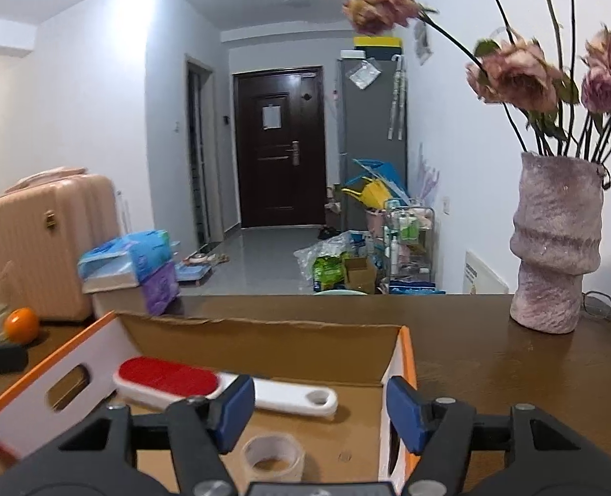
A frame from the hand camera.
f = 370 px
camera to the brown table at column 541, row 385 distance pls Looks like 30.9 cm.
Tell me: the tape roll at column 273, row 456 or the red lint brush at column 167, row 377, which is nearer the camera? The tape roll is nearer.
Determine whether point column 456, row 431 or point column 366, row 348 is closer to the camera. point column 456, row 431
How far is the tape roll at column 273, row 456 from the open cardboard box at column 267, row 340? Straight line: 12.5 cm.
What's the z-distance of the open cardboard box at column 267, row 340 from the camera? I'd say 34.9 cm.
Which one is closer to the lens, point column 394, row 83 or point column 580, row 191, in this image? The nearer one is point column 580, row 191.
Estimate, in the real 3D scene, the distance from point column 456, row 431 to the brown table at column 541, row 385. I get 33.7 cm.
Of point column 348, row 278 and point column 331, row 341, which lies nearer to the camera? Point column 331, row 341 sits closer.
